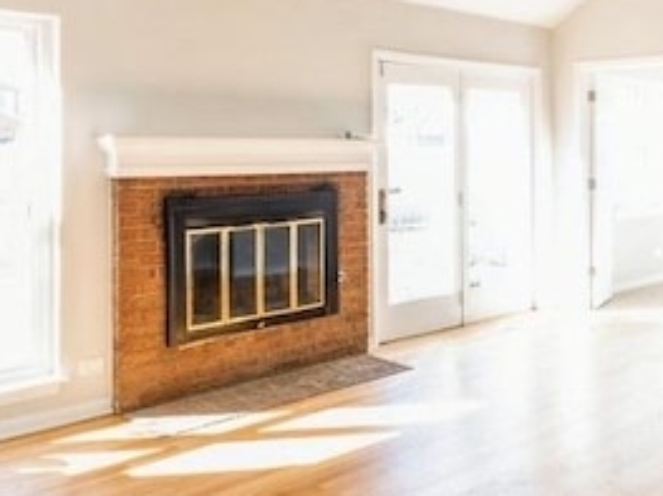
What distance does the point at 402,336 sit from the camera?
5.77 metres

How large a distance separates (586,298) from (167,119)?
3.86 m

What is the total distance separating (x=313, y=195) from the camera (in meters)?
5.00

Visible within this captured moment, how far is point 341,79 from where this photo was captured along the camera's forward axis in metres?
5.22

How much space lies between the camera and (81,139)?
413cm

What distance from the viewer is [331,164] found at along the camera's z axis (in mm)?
5057

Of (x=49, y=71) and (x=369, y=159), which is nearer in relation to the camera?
(x=49, y=71)

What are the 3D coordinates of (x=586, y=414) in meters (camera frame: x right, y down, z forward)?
(1.31, 0.84, 4.10)

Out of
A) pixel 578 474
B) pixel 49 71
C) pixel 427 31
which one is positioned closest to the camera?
pixel 578 474

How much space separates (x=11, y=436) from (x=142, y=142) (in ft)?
5.06

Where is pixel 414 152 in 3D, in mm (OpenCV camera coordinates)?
(611, -700, 5750)

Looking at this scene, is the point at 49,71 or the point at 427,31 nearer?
the point at 49,71

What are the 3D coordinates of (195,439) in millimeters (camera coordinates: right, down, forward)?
(-627, 890, 3948)

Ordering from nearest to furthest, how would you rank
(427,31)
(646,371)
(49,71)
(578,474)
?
(578,474) < (49,71) < (646,371) < (427,31)

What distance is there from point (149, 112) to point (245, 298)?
1.20 m

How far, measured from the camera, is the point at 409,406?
430 centimetres

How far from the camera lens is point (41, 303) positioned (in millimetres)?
4186

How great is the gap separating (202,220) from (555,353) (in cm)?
248

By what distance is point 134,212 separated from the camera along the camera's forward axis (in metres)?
4.28

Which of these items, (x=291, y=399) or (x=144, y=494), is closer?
(x=144, y=494)

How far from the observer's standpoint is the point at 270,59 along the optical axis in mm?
4853

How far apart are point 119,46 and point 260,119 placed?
3.15 ft

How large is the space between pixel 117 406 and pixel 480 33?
3705 mm
